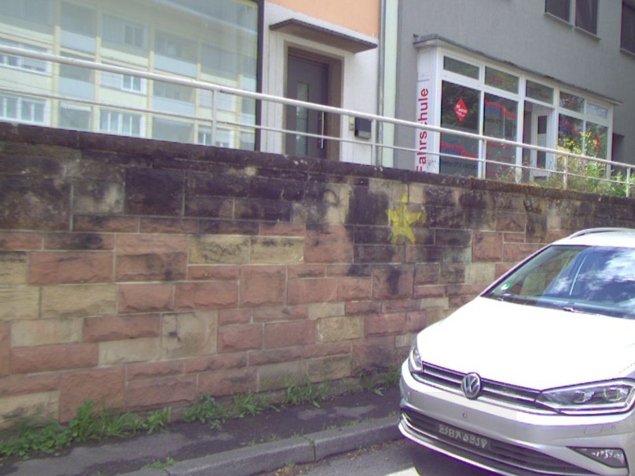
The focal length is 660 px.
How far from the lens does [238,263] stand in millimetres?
4863

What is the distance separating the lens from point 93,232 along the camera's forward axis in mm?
4219

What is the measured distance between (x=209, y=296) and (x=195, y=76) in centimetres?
148

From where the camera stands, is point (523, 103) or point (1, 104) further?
point (523, 103)

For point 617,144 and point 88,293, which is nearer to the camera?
point 88,293

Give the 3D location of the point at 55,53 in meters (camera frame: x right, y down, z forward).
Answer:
(-1.61, -1.09, 4.19)

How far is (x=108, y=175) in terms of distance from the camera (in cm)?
423

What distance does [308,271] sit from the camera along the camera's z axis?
5283 millimetres

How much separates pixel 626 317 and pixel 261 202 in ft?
8.52

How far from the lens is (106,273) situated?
427 centimetres

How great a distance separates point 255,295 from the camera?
196 inches

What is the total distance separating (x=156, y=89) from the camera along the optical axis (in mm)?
9023

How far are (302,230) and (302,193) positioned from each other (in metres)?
0.28

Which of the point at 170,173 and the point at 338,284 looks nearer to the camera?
the point at 170,173

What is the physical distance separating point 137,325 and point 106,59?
167 centimetres

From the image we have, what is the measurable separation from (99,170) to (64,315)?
0.88 meters

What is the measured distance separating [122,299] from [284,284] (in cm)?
126

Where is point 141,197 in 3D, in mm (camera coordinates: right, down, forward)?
(-1136, -251, 4382)

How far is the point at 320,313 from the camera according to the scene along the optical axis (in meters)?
5.36

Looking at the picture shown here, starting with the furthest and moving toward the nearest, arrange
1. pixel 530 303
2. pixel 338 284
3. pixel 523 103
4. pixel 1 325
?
pixel 523 103
pixel 338 284
pixel 530 303
pixel 1 325

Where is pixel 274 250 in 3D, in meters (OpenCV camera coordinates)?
(-0.33, 0.09, 5.08)

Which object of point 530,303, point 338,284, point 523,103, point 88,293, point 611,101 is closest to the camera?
point 88,293

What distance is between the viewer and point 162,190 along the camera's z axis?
4.43 m
